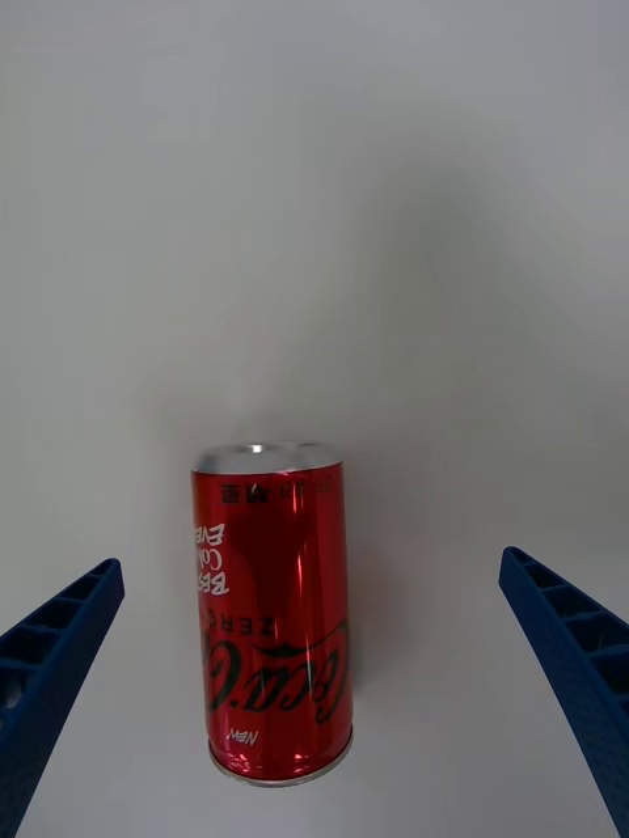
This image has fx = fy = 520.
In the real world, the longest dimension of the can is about 12 cm.
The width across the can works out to 5 cm.
